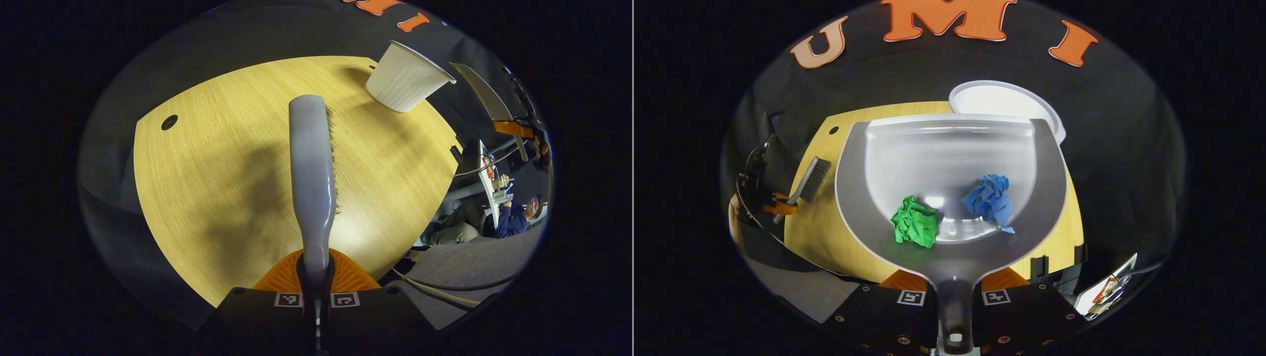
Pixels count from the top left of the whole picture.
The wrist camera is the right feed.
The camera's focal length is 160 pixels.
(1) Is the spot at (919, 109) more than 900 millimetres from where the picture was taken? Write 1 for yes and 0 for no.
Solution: 0
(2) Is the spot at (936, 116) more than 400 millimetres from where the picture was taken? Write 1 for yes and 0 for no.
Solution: 0
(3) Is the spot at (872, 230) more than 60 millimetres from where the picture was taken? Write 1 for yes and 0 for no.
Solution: 1
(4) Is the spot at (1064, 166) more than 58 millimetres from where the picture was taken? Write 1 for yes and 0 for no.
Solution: 1
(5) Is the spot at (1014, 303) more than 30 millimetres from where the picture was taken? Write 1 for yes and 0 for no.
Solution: 1
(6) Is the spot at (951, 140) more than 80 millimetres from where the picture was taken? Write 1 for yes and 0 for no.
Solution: 1
